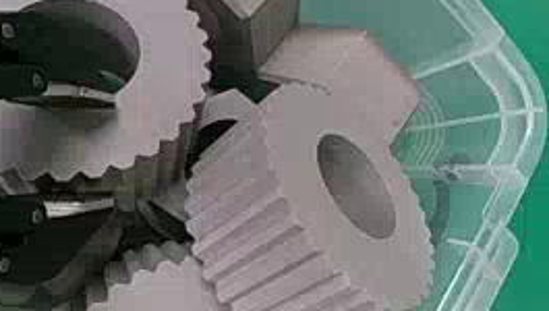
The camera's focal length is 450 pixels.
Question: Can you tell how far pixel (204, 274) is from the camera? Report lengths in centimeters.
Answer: around 17.5 cm

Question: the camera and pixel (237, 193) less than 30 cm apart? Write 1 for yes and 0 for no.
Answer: 1

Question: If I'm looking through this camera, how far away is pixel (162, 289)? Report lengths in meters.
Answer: around 0.177 m

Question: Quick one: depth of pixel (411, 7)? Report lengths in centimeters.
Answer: around 21.9 cm

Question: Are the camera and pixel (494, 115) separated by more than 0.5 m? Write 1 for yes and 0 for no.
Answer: 0

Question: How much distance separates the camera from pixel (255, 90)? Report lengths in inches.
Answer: around 10.7 in

